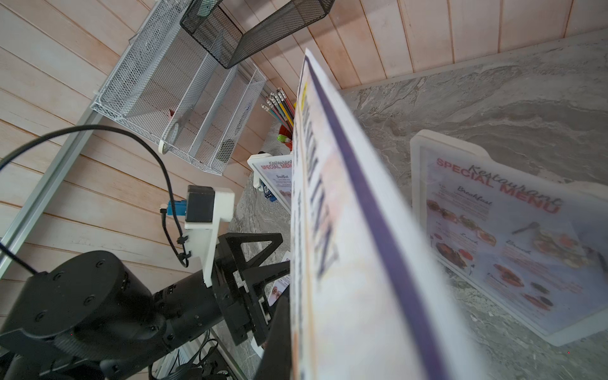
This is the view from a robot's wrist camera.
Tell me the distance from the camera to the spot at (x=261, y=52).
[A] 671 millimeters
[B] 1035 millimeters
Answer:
A
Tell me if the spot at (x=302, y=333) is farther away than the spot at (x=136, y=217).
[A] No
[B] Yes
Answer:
A
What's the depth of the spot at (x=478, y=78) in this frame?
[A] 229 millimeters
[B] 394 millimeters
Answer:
B
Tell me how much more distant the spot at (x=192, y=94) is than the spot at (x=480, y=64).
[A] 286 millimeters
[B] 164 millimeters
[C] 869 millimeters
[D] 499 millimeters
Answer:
B
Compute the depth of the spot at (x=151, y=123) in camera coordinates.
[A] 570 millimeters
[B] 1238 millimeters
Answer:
A
